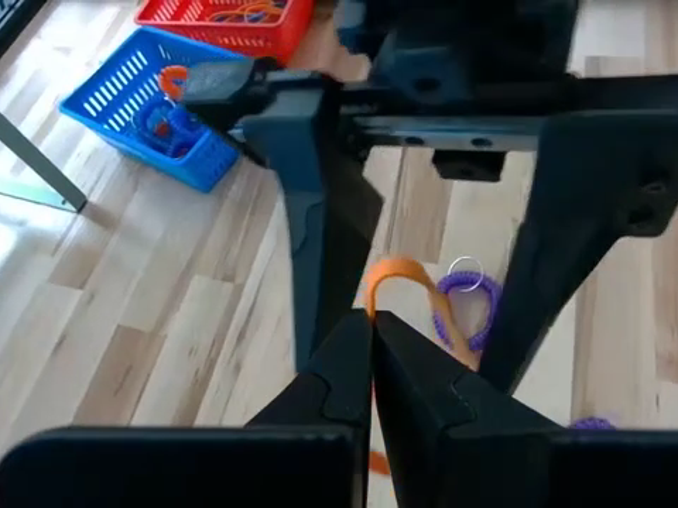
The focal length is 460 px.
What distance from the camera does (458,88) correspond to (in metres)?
0.122

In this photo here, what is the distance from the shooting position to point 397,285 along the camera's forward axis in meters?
0.314

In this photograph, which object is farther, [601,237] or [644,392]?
[644,392]

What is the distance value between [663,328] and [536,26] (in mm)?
239

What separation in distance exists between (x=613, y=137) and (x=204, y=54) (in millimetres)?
370

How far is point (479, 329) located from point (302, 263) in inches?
7.56

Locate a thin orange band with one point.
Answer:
(396, 280)

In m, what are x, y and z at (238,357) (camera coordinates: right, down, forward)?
(-0.069, 0.070, 0.307)

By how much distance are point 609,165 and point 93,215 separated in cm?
39.7

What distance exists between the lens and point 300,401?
0.210 feet

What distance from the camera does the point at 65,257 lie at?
371mm

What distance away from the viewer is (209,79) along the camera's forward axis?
15.0cm

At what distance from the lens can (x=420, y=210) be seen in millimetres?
340

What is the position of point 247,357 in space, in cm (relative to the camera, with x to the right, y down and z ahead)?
(-6.2, 7.0, 30.6)

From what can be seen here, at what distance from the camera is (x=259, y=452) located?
34 millimetres

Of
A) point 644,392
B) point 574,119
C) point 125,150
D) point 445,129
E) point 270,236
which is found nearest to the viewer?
point 574,119

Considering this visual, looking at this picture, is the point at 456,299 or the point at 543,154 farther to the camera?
the point at 456,299

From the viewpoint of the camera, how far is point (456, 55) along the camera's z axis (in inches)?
4.47
